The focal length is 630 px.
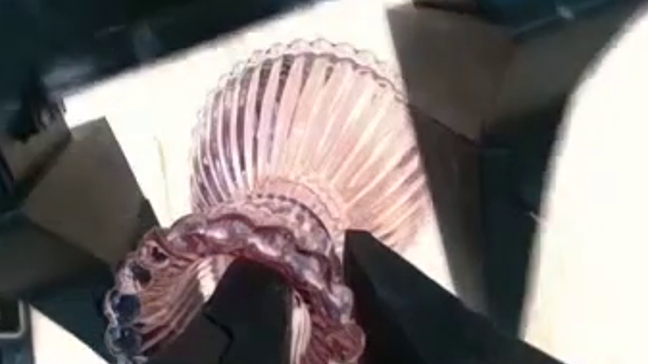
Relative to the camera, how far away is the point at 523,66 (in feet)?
0.297

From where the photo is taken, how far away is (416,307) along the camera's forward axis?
0.078 m

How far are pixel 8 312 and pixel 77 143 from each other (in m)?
0.293

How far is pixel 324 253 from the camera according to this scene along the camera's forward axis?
0.099m

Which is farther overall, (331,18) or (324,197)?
(331,18)

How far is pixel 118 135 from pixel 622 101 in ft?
0.926

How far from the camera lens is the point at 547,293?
0.290 m

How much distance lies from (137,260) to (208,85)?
0.288m

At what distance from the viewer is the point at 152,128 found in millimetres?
381

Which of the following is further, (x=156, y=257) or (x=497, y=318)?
(x=497, y=318)

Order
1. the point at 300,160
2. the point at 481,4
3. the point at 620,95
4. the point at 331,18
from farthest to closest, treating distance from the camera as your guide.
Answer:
the point at 331,18
the point at 620,95
the point at 300,160
the point at 481,4

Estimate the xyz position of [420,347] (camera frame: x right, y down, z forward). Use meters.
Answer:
(0.010, 0.017, 0.068)

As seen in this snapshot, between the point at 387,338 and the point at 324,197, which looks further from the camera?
the point at 324,197

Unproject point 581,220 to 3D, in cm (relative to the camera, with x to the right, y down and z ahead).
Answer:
(11.3, 1.7, 29.2)

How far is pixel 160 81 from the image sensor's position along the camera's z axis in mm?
387

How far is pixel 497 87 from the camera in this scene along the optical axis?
0.309 feet

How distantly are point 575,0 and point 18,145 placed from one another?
8.5 centimetres

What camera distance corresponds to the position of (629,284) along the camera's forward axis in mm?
281

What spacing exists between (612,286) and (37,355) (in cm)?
31.7

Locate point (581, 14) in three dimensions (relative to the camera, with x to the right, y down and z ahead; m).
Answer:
(0.034, -0.023, 0.087)

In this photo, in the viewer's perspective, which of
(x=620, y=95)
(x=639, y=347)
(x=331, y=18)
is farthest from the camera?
(x=331, y=18)

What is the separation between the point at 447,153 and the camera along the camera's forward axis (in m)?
0.119

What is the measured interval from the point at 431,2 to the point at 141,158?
0.296 meters
